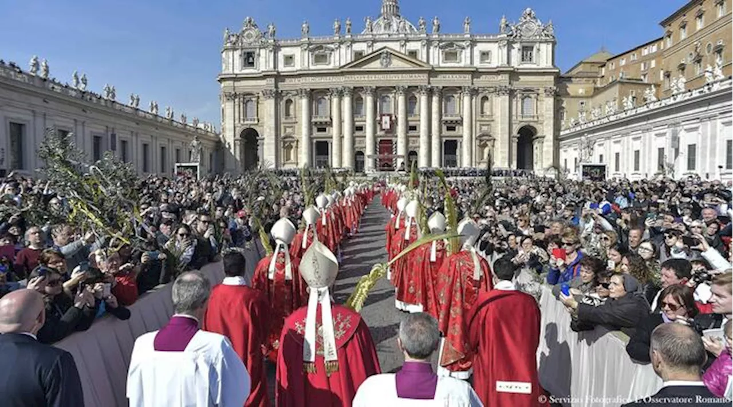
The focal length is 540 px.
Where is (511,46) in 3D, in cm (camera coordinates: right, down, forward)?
(1697, -1841, 6309)

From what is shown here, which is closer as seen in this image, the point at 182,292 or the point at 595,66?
the point at 182,292

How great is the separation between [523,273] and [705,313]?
3782 mm

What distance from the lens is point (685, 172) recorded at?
30.5 m

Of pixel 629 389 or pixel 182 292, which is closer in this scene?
pixel 182 292

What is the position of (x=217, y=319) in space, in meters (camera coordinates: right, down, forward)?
(-1.34, 1.05, 4.84)

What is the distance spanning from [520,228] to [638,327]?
289 inches

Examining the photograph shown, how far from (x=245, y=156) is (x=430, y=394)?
6646cm

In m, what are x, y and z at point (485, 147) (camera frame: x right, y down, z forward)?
(13.97, -6.53, 63.22)

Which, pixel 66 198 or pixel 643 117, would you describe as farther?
pixel 643 117

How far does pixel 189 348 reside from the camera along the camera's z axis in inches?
129

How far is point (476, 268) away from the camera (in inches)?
234

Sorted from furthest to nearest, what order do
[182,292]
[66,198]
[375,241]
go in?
[375,241] → [66,198] → [182,292]

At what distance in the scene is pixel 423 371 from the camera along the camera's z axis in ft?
8.89

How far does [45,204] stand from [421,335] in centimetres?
1225

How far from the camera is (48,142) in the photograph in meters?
15.0

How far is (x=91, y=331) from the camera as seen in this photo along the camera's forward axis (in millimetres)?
4738

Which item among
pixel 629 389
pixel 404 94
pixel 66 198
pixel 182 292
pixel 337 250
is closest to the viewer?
pixel 182 292

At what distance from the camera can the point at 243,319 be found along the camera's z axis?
484cm

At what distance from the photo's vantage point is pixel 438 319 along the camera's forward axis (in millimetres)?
7227

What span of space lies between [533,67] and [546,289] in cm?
6081

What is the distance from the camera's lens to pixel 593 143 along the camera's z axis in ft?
156

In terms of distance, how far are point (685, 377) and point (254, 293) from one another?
3.51 metres
